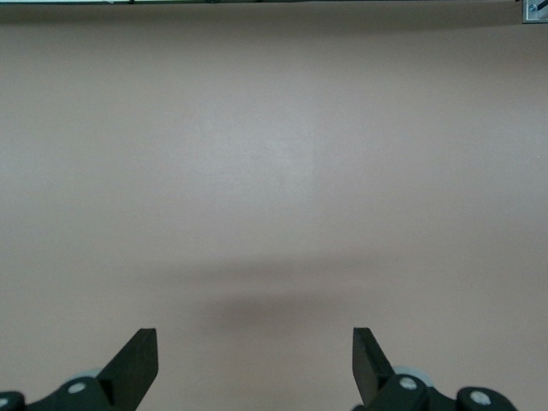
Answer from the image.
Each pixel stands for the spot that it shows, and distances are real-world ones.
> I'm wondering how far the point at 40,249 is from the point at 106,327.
roughly 0.179m
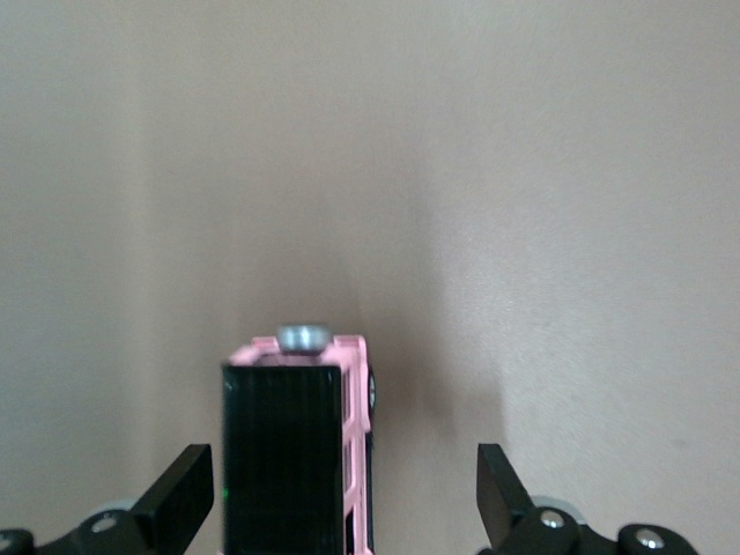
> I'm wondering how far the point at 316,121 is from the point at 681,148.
roughly 0.151m
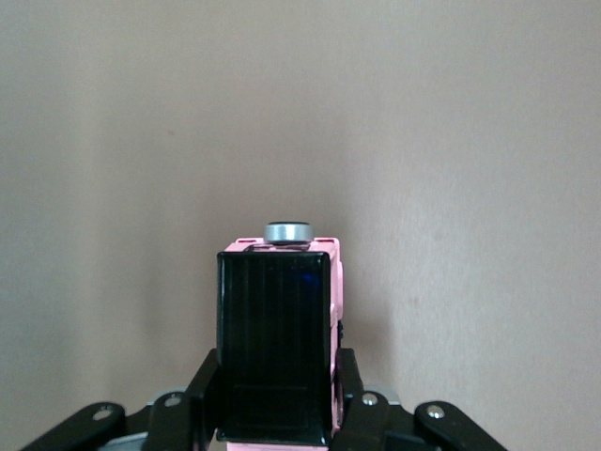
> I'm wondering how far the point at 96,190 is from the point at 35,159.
roughly 0.040m
